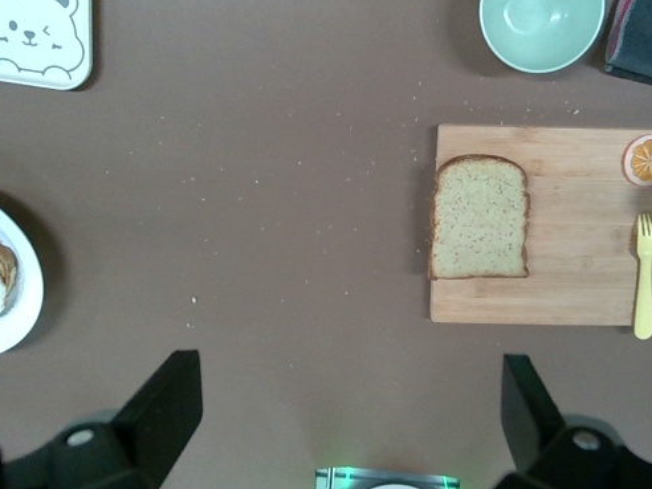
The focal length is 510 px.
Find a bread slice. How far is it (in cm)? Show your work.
Position in the image: (480, 207)
Opposite edges: (432, 216), (527, 218)
Size in pixels = sqrt((527 - 432)^2 + (218 - 216)^2) = 95 px
Actual size ≈ 10.5 cm
Depth = focal length * actual size / size in pixels = 510 * 10.5 / 95 = 56.4 cm
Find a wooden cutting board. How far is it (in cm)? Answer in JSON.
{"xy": [586, 204], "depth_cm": 57.6}
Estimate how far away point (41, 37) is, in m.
0.550
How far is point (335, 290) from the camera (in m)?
0.623
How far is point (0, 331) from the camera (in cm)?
61.8
